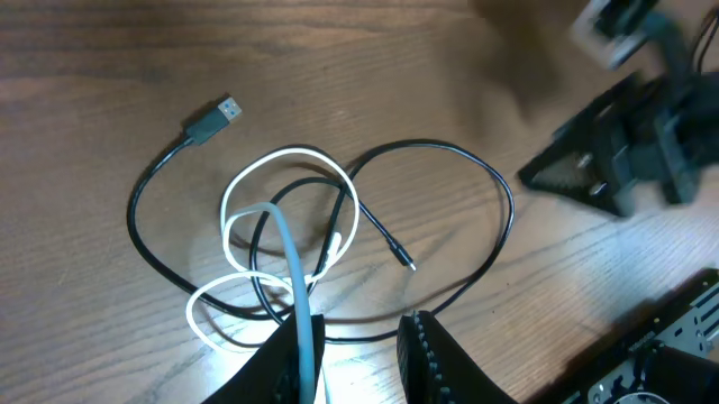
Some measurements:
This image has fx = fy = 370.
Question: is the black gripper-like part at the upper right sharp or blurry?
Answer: blurry

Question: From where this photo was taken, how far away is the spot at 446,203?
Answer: 33.0 cm

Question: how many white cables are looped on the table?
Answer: one

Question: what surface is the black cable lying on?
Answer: a brown wooden tabletop

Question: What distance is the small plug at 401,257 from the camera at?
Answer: 31.1 cm

